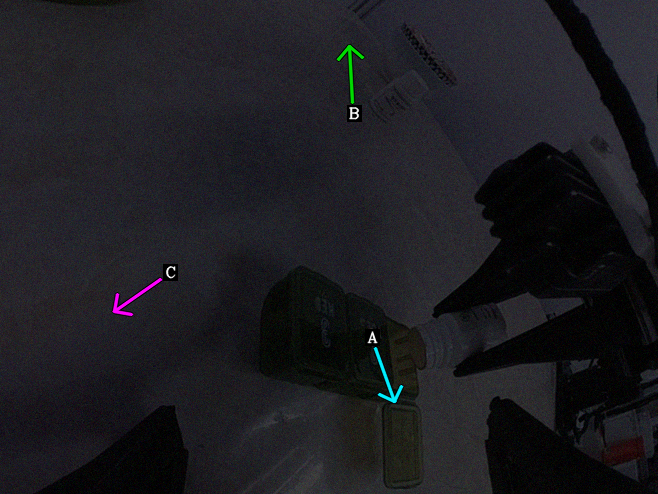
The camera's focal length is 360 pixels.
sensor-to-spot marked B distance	43 cm
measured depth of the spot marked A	15 cm
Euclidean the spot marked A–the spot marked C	12 cm
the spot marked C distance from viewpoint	11 cm
